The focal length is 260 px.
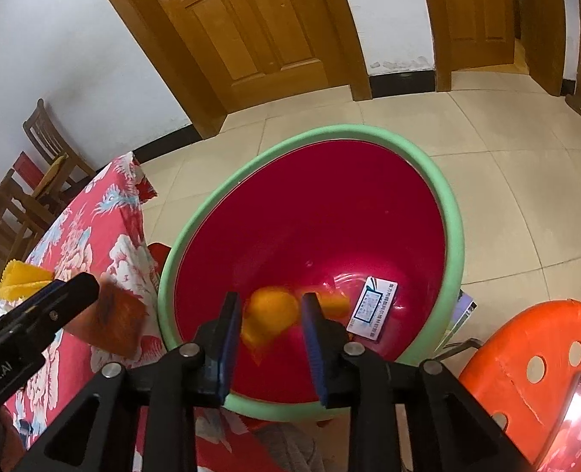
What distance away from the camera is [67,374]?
0.521ft

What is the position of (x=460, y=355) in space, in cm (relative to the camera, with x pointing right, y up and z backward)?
(40.8, -28.2, -48.2)

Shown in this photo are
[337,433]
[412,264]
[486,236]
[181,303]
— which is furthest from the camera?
[486,236]

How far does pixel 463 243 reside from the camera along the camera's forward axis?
0.133 metres

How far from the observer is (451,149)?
0.843 m

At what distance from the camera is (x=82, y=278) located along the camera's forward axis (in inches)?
4.48

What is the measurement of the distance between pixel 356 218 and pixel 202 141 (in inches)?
54.98

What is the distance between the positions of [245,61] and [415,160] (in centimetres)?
142.5

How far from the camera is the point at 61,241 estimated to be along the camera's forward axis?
30.6 cm

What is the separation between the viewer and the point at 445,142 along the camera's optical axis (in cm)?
87.0

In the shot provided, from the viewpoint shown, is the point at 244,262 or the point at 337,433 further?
the point at 337,433

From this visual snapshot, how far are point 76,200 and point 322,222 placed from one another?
0.444 metres

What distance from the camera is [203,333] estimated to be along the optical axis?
3.51 inches

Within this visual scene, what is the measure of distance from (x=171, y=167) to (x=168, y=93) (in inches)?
17.60

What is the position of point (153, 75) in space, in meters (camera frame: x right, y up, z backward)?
(-0.714, 0.864, -1.075)

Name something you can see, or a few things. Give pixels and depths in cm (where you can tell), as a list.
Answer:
- orange stool (531, 335)
- blurred orange scrap (270, 313): 12.1 cm

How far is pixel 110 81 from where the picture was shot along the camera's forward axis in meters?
1.058

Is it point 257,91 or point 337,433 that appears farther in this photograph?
point 257,91
